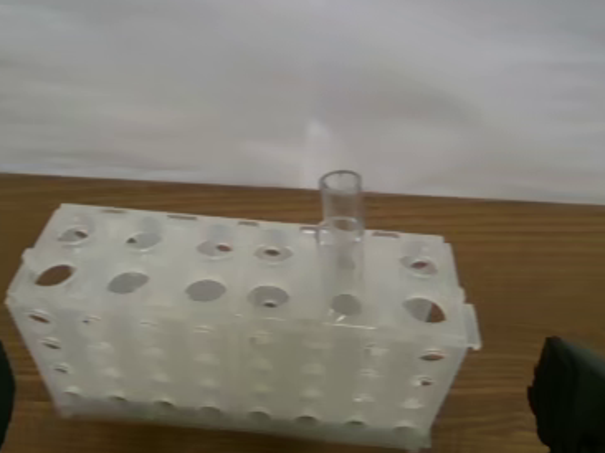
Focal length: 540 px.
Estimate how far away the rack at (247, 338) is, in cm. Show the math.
True size ≈ 18.8 cm
Edges: (15, 273), (477, 322)
Size in pixels = √((477 - 15)² + (322 - 273)²) = 465 px
Depth = focal length · true size / size in pixels = 540 · 18.8 / 465 = 21.8 cm
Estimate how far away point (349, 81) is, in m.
0.35
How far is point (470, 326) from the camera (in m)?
0.21
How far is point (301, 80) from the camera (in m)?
0.35
